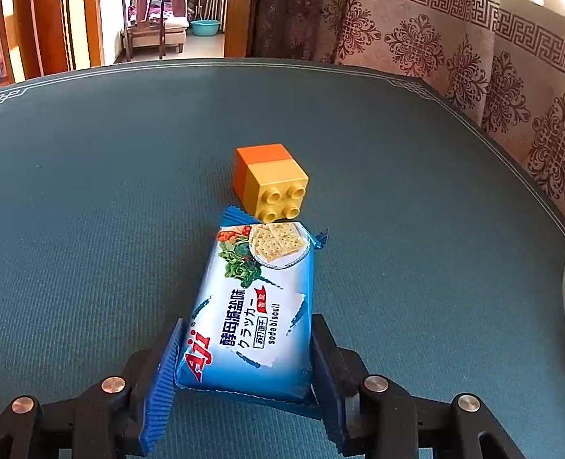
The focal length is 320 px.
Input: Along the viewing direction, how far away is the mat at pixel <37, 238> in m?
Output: 0.158
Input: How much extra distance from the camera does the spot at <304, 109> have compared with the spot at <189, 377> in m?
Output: 0.233
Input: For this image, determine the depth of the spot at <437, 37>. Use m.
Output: 0.492
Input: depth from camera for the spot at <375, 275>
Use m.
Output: 0.186
